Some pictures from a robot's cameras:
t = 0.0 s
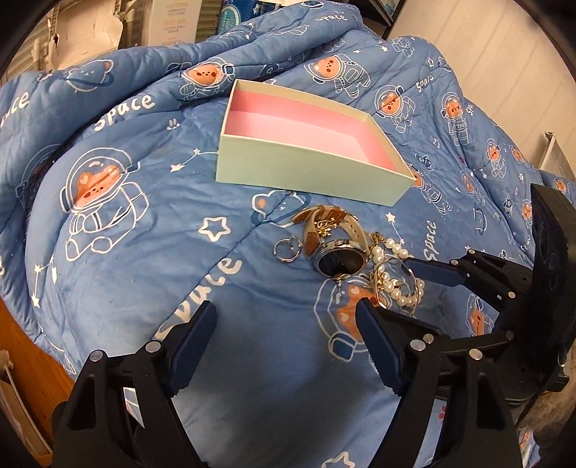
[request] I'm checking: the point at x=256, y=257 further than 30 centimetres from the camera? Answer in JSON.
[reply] {"estimate": false}
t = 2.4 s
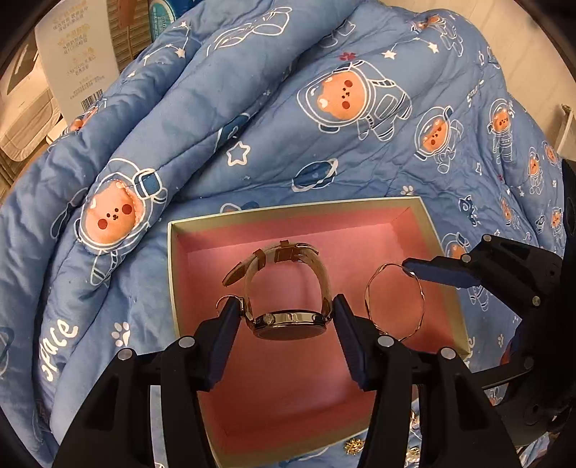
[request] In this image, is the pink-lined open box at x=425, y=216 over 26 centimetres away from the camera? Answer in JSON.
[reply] {"estimate": false}
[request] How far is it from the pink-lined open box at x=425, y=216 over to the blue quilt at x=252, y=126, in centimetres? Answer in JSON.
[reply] {"estimate_cm": 16.8}
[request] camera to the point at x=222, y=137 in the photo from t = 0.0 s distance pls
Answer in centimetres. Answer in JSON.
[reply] {"estimate_cm": 14.5}
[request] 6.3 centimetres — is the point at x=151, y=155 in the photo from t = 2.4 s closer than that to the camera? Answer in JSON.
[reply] {"estimate": false}
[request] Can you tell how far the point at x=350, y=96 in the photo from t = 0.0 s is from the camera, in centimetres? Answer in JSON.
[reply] {"estimate_cm": 31.5}
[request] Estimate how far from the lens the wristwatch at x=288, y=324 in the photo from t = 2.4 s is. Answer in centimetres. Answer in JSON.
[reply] {"estimate_cm": 10.4}
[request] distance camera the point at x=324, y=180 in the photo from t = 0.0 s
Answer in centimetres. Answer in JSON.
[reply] {"estimate_cm": 19.6}
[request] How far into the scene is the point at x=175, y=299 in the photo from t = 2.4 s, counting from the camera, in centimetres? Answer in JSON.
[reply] {"estimate_cm": 10.4}
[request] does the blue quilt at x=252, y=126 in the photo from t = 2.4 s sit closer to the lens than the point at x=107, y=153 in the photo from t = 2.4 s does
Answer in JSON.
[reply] {"estimate": false}
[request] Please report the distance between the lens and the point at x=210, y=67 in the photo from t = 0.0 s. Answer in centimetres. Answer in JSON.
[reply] {"estimate_cm": 21.1}
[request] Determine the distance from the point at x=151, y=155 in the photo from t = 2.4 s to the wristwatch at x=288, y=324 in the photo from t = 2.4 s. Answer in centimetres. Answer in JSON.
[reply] {"estimate_cm": 13.0}
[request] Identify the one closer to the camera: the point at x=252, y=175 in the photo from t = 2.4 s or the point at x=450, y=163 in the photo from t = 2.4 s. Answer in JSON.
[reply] {"estimate": "point at x=252, y=175 in the photo from t = 2.4 s"}
